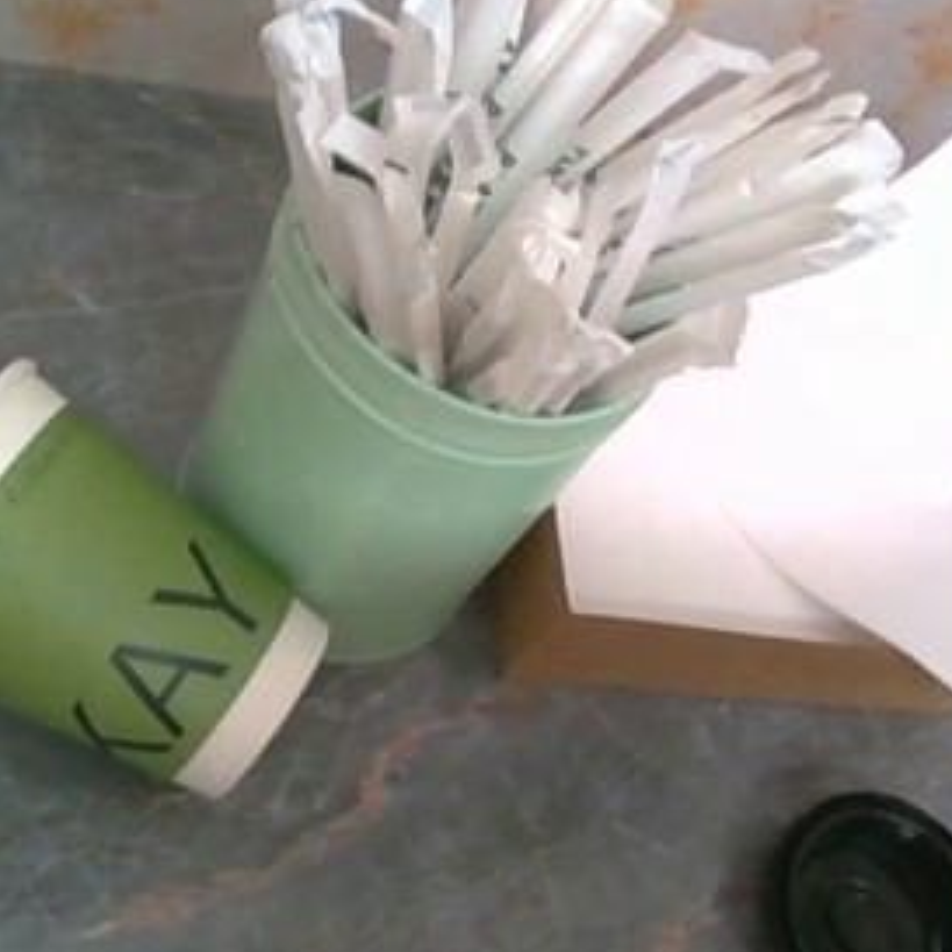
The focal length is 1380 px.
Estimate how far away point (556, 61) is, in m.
0.323
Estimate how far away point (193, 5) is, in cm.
48.9
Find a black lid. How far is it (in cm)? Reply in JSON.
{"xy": [880, 908], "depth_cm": 49.4}
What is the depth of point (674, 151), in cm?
26.6
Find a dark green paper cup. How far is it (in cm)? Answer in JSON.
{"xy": [36, 570], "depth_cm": 34.3}
